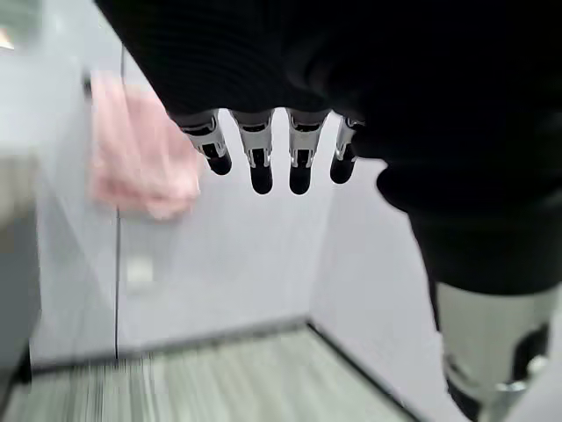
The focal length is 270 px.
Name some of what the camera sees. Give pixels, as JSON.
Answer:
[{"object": "pink cloth", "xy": [140, 158]}]

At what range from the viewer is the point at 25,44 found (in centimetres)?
59.9

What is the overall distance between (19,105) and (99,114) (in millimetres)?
164

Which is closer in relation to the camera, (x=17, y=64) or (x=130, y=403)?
(x=17, y=64)

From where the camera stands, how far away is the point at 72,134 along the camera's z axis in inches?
26.99

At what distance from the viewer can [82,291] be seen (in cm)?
79.5

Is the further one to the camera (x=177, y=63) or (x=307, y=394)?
(x=307, y=394)

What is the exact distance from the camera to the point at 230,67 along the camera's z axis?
7.6 cm

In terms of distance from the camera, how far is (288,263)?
1.104 meters

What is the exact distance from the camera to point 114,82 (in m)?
0.673

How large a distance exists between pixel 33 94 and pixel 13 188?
0.245 m

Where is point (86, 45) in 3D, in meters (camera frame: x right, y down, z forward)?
(-0.474, -0.434, 0.649)

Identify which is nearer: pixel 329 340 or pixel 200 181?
pixel 200 181

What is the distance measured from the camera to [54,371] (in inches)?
32.07

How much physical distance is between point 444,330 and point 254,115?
0.121 meters

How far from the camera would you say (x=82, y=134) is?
696 mm

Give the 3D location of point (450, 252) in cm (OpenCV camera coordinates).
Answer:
(4.5, 0.7, 7.7)
